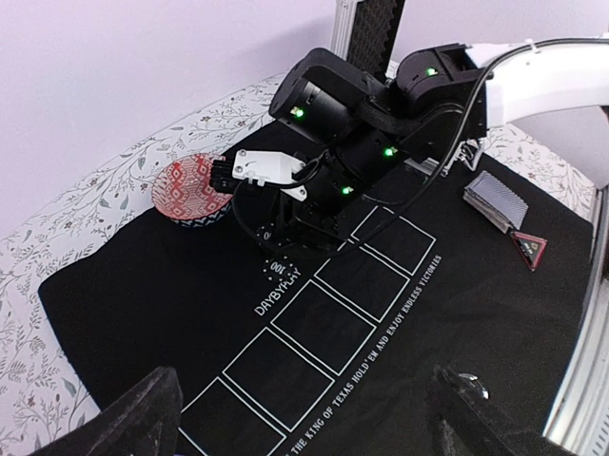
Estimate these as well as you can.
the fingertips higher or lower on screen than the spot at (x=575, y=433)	higher
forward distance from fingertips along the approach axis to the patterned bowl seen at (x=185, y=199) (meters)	0.346
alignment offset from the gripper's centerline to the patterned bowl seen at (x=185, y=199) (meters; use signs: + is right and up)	-0.166, -0.068
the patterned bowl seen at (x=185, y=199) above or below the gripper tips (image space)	above
